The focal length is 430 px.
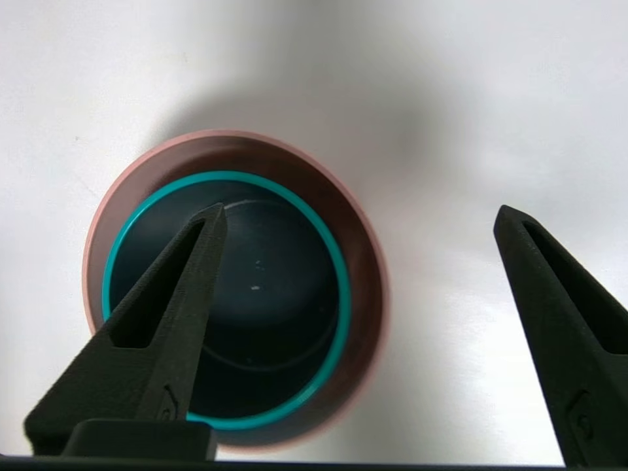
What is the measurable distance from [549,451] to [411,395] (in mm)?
83

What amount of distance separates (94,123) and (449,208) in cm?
23.8

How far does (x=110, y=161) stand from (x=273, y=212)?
0.12m

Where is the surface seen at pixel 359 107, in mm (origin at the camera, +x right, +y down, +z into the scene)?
(27, -75, 248)

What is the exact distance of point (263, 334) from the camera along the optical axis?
0.26 metres

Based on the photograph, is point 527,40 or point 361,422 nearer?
point 527,40

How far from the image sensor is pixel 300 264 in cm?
25.1

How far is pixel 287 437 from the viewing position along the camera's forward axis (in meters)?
0.21

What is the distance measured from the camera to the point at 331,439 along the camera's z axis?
267 mm

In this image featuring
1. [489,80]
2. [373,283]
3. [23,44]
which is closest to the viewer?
[373,283]

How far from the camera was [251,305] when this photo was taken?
258 millimetres

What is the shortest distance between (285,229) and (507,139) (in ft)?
0.44

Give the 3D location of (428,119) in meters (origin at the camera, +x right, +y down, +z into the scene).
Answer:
(0.065, -0.066, 0.240)

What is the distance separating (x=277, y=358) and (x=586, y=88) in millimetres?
225

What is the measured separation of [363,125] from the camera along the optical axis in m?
0.25

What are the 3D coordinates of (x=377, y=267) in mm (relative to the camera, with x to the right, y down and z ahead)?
(31, 16, 207)

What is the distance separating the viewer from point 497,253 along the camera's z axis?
0.777 ft

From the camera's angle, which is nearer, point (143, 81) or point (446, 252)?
point (446, 252)

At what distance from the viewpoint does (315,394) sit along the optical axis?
0.22 metres

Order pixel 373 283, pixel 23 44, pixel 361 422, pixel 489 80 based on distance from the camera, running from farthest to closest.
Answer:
pixel 23 44 > pixel 361 422 > pixel 489 80 > pixel 373 283

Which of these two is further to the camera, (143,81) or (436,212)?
(143,81)

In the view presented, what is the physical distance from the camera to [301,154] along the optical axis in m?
0.21

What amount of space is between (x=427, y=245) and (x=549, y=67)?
0.12m
